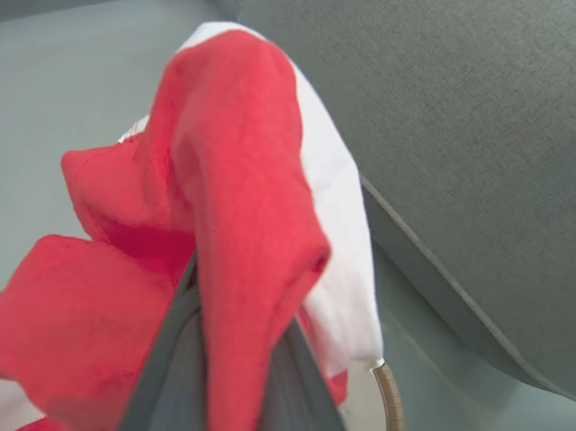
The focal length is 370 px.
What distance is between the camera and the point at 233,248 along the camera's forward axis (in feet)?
0.229

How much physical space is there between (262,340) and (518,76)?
0.981ft

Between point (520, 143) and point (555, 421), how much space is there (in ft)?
1.364

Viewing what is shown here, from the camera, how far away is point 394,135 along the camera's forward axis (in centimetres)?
35.8

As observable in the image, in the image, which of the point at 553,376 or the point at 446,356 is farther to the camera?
the point at 446,356

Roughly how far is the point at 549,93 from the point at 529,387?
1.342ft

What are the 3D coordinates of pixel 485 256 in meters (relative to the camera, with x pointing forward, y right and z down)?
(0.357, 0.171, 0.036)

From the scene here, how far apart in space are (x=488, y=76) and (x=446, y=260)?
17.2cm

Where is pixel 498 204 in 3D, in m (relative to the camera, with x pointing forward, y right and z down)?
(0.328, 0.167, -0.009)

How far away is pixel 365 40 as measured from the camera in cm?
33.6

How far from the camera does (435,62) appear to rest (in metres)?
0.310

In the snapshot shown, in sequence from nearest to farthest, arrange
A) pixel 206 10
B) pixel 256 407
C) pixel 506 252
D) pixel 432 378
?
pixel 256 407 < pixel 506 252 < pixel 432 378 < pixel 206 10

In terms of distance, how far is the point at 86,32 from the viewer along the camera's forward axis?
1.631 feet

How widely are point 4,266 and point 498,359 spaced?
51.3 cm

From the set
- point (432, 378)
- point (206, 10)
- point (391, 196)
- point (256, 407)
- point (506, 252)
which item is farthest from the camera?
point (206, 10)

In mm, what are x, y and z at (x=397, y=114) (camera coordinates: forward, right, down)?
(347, 95, -89)

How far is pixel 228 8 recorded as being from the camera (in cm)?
64.1

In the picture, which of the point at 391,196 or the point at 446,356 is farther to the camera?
the point at 446,356

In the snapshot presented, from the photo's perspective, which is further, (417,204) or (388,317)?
(388,317)

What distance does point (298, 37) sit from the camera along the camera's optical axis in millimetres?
379

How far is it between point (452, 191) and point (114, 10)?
54.1cm

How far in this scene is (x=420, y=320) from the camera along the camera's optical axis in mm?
499

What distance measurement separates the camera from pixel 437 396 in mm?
461
